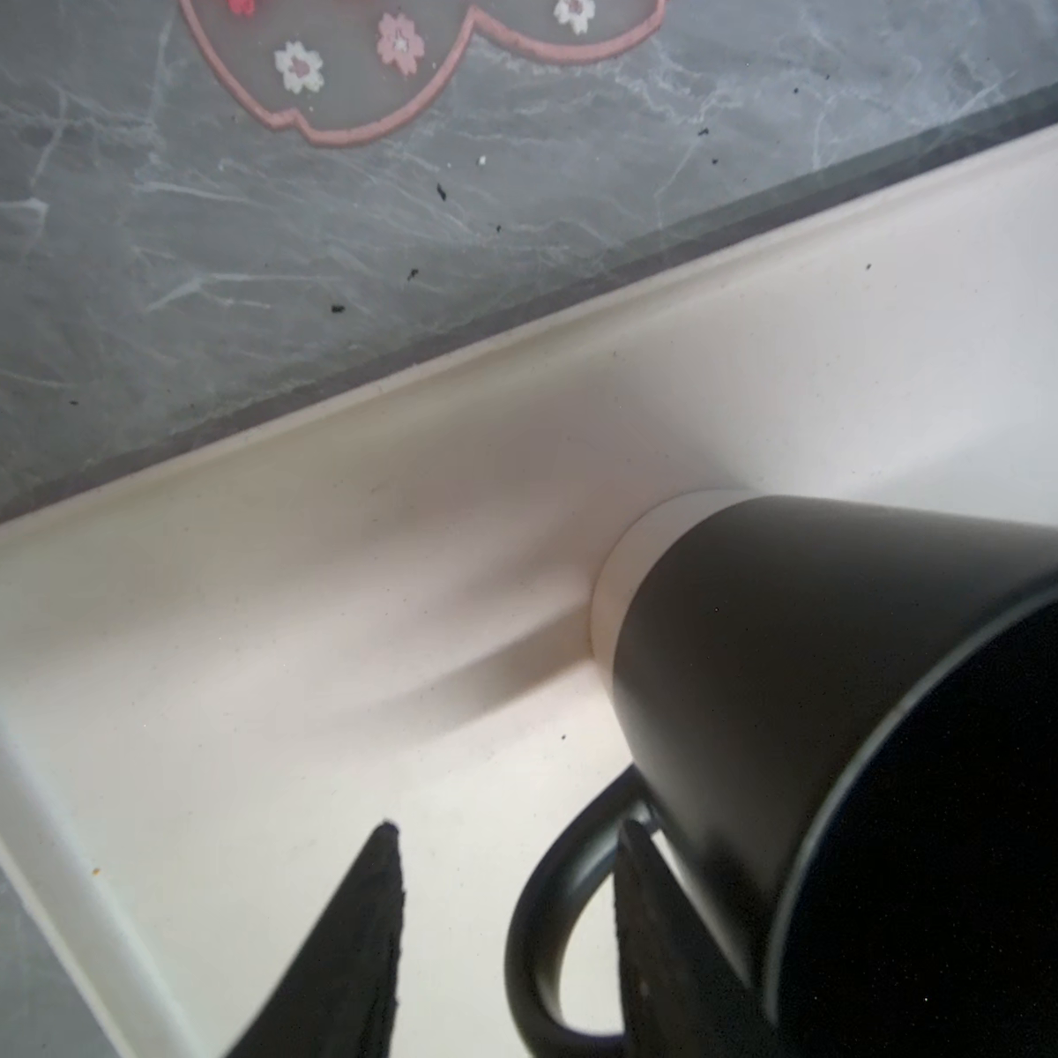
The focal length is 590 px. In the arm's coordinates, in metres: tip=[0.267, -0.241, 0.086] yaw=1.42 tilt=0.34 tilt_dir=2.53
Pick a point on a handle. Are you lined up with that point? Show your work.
Handle: pixel (531, 935)
Spot straight below the gripper: (462, 672)
Offset right in the picture ≈ 0.005 m
Offset up in the picture ≈ -0.015 m
Picture right, in the arm's axes = (cos(yaw), sin(yaw)) = (cos(1.42), sin(1.42)) = (0.150, 0.989)
Picture up, in the arm's axes = (-sin(yaw), cos(yaw)) = (-0.989, 0.150)
Move = offset right × picture right + offset up × picture up = 0.005 × (0.150, 0.989) + (-0.015) × (-0.989, 0.150) = (0.016, 0.003) m
Target = tip + move = (0.267, -0.241) + (0.016, 0.003) = (0.283, -0.238) m
Distance to move = √(0.016² + 0.003²) = 0.016 m
Lined up (within 0.02 m)? 0.016 < 0.02, so yes
